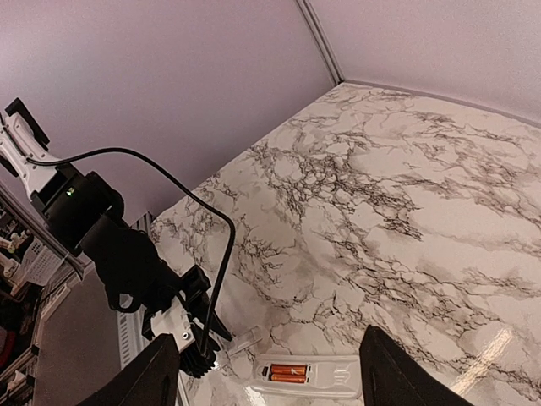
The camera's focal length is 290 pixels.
<question>Where along the depth axis is pixel (396, 98), counting from the camera?</question>
<answer>24.1in.</answer>
<question>How far off is the batteries at pixel (288, 370) from the remote control at pixel (330, 376)?</question>
<answer>1.8in.</answer>
<question>What distance is the batteries at pixel (288, 370) from the camera at?</question>
<answer>11.3in.</answer>
<question>whats closer to the camera the remote control at pixel (330, 376) or pixel (188, 32)</question>
<answer>The remote control at pixel (330, 376).</answer>
<question>between pixel (183, 334) and pixel (390, 104) which is further from camera</question>
<answer>Pixel (390, 104).</answer>
